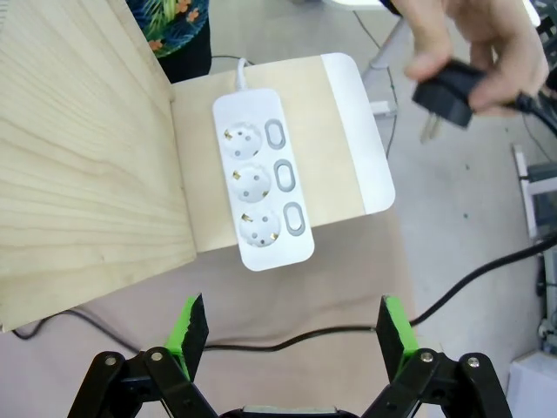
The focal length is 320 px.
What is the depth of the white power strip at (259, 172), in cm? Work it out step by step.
True size ≈ 17.7 cm
Edge pixels: (241, 90), (281, 265)
Size in pixels = √((281 − 241)² + (265 − 90)²) = 180 px
Depth = focal length × true size / size in pixels = 320 × 17.7 / 180 = 31.5 cm
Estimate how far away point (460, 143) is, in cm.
138.2
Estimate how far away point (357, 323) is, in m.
0.381
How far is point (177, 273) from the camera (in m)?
0.372
